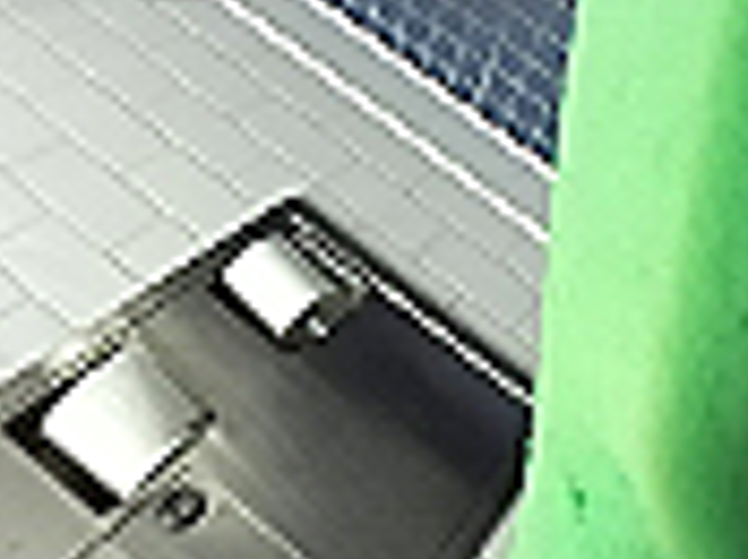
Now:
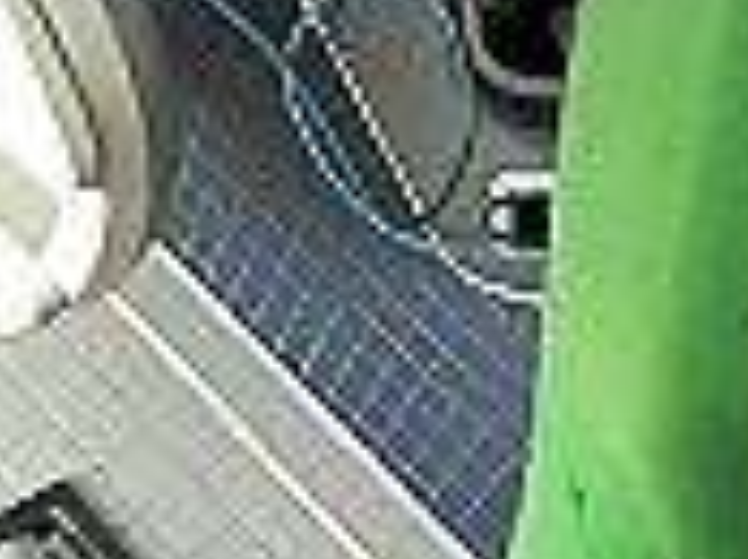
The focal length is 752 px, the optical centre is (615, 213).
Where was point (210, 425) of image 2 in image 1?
[405, 150]
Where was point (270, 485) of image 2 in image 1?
[471, 199]
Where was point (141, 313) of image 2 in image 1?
[321, 58]
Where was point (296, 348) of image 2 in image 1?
[467, 76]
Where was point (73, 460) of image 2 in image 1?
[297, 180]
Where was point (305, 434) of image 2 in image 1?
[490, 154]
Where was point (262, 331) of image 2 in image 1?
[432, 66]
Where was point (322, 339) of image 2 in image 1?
[492, 62]
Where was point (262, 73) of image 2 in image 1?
out of view
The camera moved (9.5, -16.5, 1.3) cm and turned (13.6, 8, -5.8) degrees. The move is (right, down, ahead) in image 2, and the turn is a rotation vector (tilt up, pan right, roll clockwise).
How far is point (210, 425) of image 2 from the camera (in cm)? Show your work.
Same point in image 1: (405, 150)
Lens distortion: small
Corrected for the turn = (405, 150) rotated by (-13.6, -8, 5.8) degrees = (283, 303)
Parallax in y = 303 - 425 = -122 px
Pixels from centre = 303 - 213 = 90 px
Depth = (focal length * move down - pixels from centre * move ahead) / parallax = (752 * (-16.5) - 90 * 1.3) / (-122) = (-12408 - 117) / (-122) = -12525 / (-122) = 102.7 cm
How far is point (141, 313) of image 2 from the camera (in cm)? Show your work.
Same point in image 1: (321, 58)
Lens distortion: small
Corrected for the turn = (321, 58) rotated by (-13.6, -8, 5.8) degrees = (211, 199)
Parallax in y = 199 - 313 = -114 px
Pixels from centre = 199 - 213 = -14 px
Depth = (focal length * move down - pixels from centre * move ahead) / parallax = (752 * (-16.5) - (-14) * 1.3) / (-114) = (-12408 - (-18.2)) / (-114) = -12389.8 / (-114) = 108.7 cm
